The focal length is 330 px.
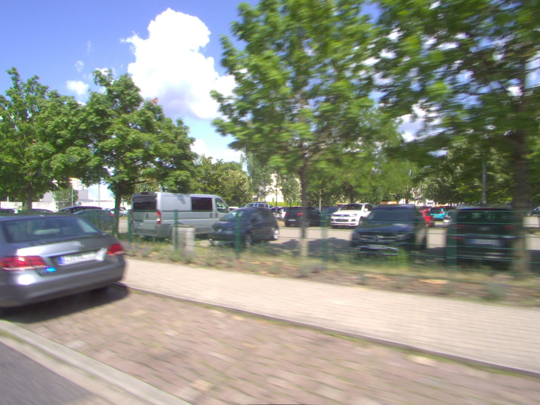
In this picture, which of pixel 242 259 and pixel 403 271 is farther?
pixel 242 259

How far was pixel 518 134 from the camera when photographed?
7088 mm

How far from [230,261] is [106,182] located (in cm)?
1037

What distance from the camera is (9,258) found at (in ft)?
14.8

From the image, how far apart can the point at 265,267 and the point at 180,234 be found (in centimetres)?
443

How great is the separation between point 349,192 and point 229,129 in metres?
17.8

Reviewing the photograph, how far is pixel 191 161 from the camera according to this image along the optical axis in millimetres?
15081

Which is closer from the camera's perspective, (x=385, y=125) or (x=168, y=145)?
(x=385, y=125)

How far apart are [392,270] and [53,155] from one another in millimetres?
14442

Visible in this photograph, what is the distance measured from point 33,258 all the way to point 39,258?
0.27 ft

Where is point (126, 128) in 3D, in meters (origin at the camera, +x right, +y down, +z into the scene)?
(-5.47, -2.72, 12.78)

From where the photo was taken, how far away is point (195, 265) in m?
8.01

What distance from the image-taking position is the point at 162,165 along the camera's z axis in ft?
56.0

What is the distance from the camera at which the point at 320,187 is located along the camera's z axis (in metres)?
23.2

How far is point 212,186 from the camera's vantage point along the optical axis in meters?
32.9

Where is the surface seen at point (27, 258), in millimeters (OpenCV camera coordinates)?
(-3308, 735, 4569)

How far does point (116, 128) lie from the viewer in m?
12.9

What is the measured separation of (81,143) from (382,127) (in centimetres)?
1128

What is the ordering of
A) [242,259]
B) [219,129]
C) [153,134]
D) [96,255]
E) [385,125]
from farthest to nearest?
1. [153,134]
2. [242,259]
3. [219,129]
4. [385,125]
5. [96,255]

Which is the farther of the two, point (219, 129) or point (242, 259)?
point (242, 259)

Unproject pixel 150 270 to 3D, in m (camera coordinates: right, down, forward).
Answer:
(-2.64, 1.44, 7.35)

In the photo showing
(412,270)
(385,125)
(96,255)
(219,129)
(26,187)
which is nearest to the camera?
(96,255)

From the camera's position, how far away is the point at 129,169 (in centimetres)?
1343
